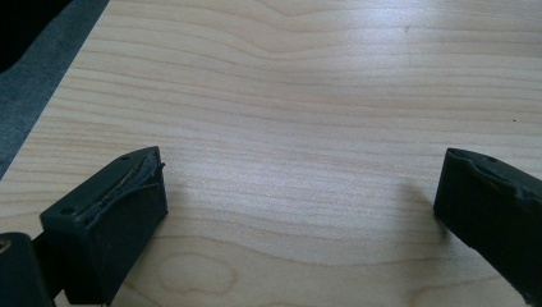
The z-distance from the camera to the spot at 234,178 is 4.0 in.
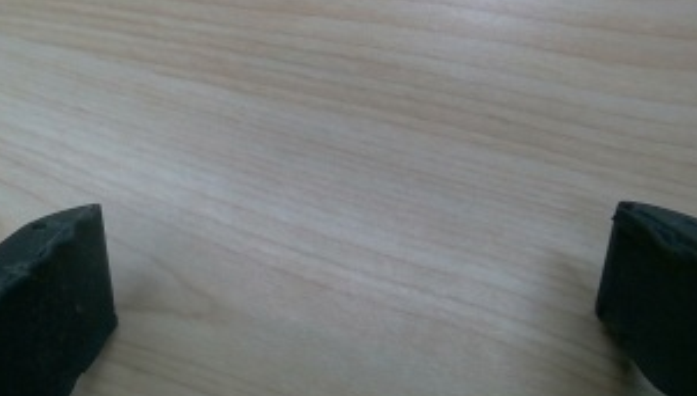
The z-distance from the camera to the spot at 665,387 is 3.0 in.
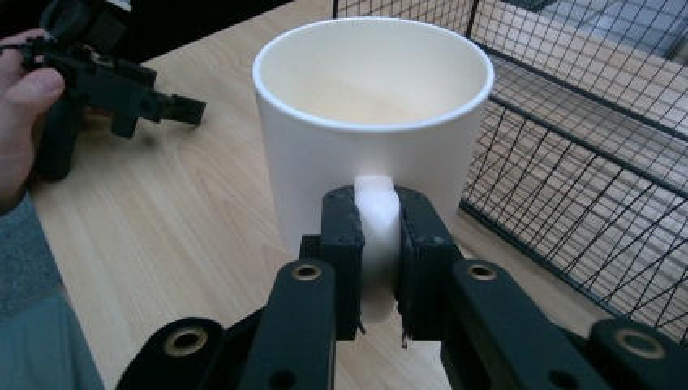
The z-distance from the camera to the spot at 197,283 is 9.9 in.
